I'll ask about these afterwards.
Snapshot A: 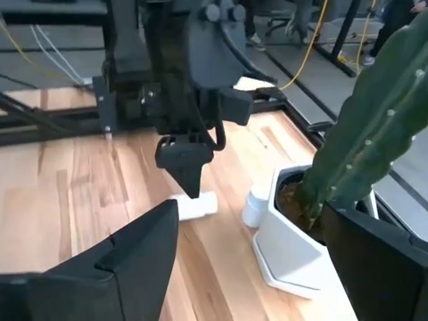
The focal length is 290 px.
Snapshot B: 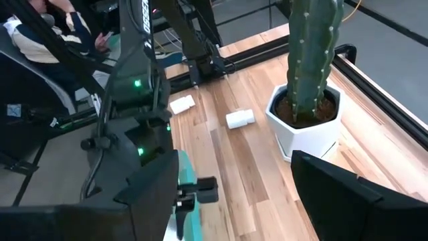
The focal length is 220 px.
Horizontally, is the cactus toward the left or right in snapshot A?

right

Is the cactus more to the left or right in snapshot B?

right

